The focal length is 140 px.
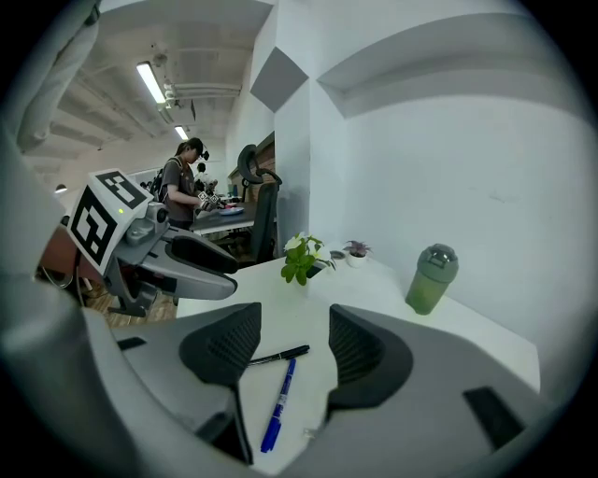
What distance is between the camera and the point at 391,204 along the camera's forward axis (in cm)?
46.5

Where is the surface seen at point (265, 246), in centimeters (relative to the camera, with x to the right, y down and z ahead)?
(-13.0, 4.3, 55.9)

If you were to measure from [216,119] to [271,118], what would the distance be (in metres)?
3.61

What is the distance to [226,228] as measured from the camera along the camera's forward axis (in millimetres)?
1091

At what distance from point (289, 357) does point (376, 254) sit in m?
0.52

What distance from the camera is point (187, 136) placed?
3.16 metres

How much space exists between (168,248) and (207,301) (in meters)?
0.24

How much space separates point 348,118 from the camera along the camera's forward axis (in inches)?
20.17

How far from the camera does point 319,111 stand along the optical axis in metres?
0.47

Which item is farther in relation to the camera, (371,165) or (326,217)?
(326,217)

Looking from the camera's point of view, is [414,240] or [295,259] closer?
[295,259]

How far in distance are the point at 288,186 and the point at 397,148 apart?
537 millimetres

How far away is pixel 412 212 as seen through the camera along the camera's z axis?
15.70 inches

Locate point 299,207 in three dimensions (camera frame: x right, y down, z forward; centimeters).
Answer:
(0.7, -13.8, 67.7)

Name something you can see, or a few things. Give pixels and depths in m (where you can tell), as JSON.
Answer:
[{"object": "black pen", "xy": [279, 355], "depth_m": 0.184}, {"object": "blue pen", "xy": [277, 401]}]

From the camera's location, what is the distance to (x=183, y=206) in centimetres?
102.8

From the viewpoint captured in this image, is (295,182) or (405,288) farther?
(295,182)

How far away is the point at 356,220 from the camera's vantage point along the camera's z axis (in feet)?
2.04
